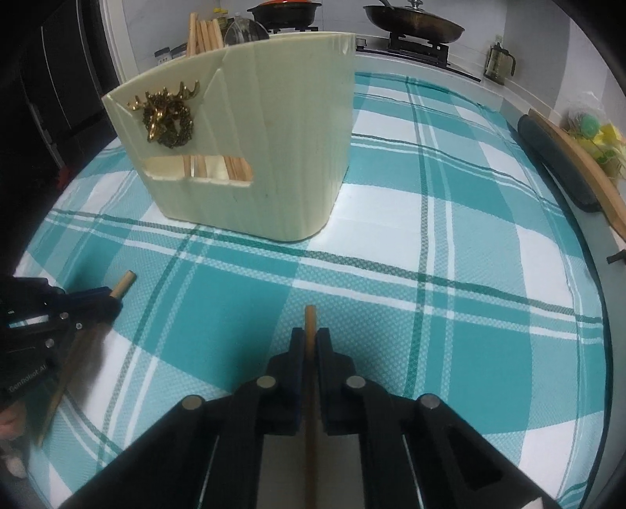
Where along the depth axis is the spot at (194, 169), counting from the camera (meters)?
Approximately 0.124 meters.

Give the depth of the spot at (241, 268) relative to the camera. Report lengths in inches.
6.0 inches from the camera.

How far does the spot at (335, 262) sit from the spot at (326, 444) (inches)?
About 4.2 inches.

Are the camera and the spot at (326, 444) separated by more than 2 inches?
Yes.

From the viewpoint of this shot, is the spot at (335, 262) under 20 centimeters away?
Yes.

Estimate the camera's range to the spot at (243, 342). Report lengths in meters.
Close to 0.127 meters.

